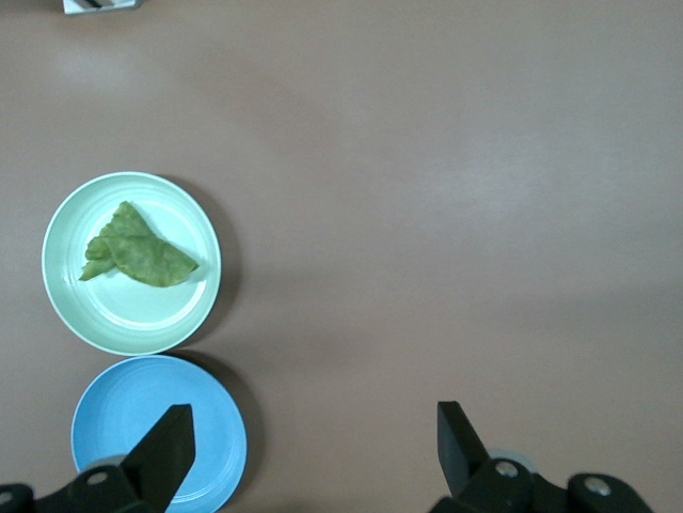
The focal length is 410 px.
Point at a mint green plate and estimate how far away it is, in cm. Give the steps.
Location: (124, 315)
Edge pixels: (125, 172), (137, 354)
Size in the image = sqrt((137 - 125)**2 + (354 - 172)**2) = 182 px
Physical size ~ 19.5 cm
Depth = focal length * physical size / size in the image = 410 * 19.5 / 182 = 43.9 cm
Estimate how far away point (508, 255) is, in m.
0.442
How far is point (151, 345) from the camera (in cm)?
45.0
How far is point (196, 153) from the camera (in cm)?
45.4
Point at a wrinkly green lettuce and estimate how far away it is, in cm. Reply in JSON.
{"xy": [126, 246], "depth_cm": 42.5}
